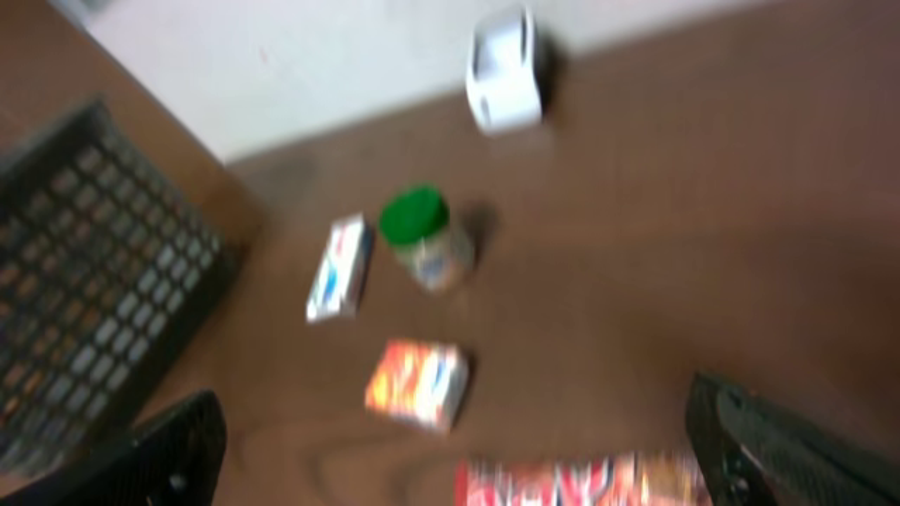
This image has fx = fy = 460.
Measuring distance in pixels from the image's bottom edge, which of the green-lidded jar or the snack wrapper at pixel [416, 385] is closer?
The snack wrapper.
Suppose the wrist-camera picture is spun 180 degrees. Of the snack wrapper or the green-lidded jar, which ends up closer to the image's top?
The snack wrapper.
